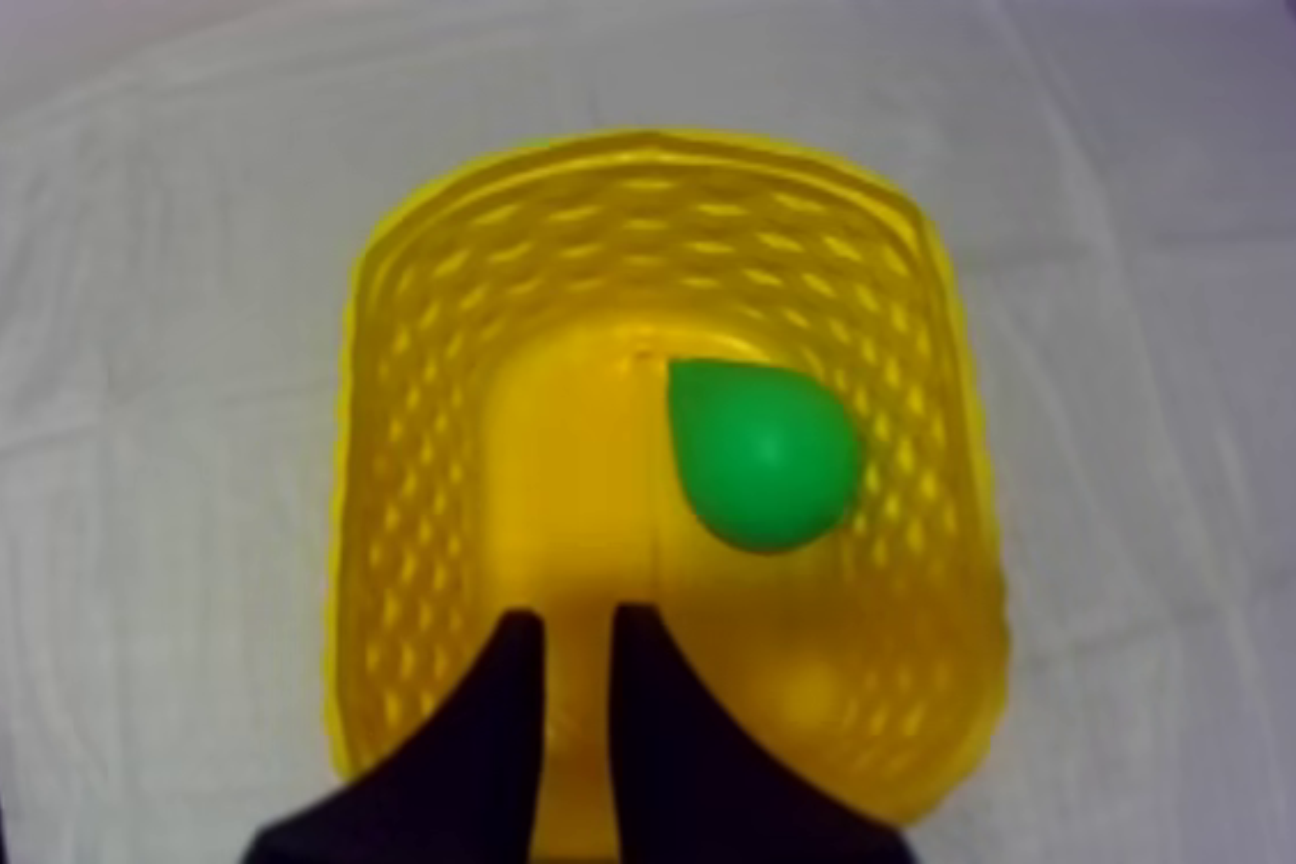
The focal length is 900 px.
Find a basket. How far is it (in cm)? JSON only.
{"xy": [423, 414], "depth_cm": 28.3}
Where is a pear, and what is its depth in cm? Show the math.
Location: (764, 449)
Edges: (674, 454), (860, 454)
Size in pixels = 860 - 674 = 186 px
Actual size ~ 6.4 cm
Depth = focal length * actual size / size in pixels = 900 * 6.4 / 186 = 31.0 cm
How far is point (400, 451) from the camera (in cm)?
26.2
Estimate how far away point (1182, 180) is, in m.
0.371
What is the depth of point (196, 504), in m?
0.329
